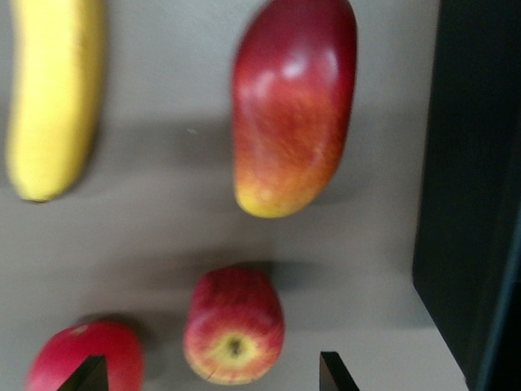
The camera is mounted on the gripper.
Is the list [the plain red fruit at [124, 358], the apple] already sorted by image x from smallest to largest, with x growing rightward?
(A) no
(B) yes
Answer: B
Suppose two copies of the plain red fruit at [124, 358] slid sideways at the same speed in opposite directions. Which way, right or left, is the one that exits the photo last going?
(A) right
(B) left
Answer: A
